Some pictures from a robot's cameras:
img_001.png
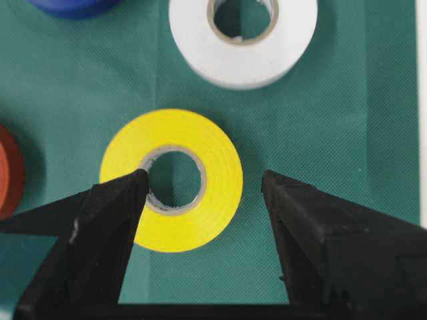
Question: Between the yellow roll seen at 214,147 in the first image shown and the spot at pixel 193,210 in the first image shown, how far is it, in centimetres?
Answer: About 3.4 cm.

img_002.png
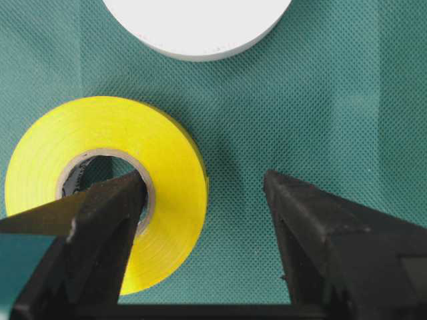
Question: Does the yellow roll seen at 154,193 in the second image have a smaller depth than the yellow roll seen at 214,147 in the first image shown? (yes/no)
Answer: Yes.

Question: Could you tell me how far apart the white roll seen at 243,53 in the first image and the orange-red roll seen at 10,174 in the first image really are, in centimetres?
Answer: About 13.7 cm.

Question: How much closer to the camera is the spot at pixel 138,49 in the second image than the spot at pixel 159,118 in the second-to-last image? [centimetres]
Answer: 5.3 cm.

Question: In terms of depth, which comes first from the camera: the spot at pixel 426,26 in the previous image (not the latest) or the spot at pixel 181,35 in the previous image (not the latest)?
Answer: The spot at pixel 426,26 in the previous image (not the latest).

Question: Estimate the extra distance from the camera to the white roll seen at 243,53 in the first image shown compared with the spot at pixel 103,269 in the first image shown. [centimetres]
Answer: About 10.1 cm.

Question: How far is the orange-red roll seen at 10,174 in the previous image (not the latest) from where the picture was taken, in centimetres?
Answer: About 22.9 cm.

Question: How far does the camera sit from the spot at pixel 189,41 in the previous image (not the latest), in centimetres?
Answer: About 22.3 cm.

